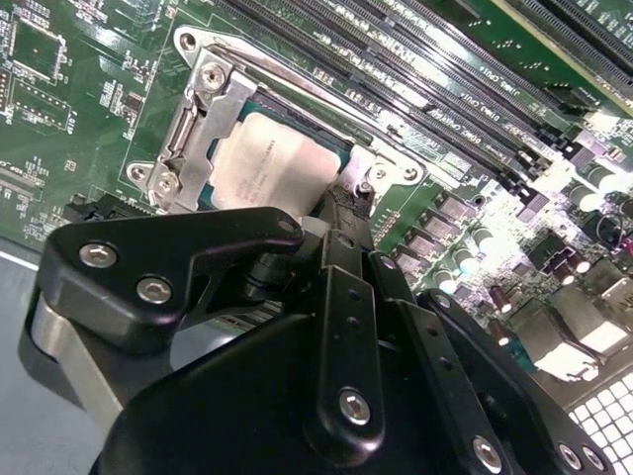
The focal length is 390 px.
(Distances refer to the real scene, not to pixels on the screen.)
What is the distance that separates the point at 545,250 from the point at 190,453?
0.17 metres

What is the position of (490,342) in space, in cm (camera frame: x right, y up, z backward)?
(4.8, -2.9, -10.7)

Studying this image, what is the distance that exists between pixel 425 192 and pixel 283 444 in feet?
0.40

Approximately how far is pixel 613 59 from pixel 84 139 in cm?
18.9

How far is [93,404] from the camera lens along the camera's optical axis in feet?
0.21

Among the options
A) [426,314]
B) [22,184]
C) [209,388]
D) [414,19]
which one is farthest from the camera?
[22,184]

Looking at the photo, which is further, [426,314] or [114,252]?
[426,314]

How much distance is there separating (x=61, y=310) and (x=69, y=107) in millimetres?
110

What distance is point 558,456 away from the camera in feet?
0.25

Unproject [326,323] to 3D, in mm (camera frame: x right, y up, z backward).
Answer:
(2, -17, -78)

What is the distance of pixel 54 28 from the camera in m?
0.13

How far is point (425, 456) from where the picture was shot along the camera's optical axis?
6.8 centimetres

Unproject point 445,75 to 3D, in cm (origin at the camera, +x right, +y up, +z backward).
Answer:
(4.5, 5.5, -13.5)

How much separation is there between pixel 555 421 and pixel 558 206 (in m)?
0.10

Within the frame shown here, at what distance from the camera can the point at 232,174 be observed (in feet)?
0.49

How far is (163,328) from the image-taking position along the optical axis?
6.6 centimetres

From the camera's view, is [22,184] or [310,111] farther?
[22,184]

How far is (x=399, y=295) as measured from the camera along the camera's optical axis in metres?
0.11

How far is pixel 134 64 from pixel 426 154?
11.2 centimetres

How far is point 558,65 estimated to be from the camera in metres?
0.11

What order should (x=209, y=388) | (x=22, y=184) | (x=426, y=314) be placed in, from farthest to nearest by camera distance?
(x=22, y=184) > (x=426, y=314) > (x=209, y=388)

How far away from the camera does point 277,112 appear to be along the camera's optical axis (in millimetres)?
140

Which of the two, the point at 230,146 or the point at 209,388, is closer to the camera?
the point at 209,388
